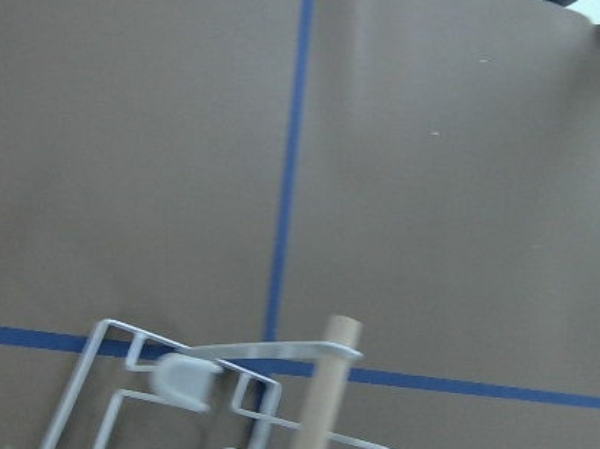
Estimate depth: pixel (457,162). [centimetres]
67.4 cm.
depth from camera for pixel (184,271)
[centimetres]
47.7 cm.
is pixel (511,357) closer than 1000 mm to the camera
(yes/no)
Yes.
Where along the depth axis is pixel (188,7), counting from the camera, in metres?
0.510 m.
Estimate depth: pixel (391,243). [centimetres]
60.5 cm.
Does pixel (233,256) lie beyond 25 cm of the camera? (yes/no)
Yes.
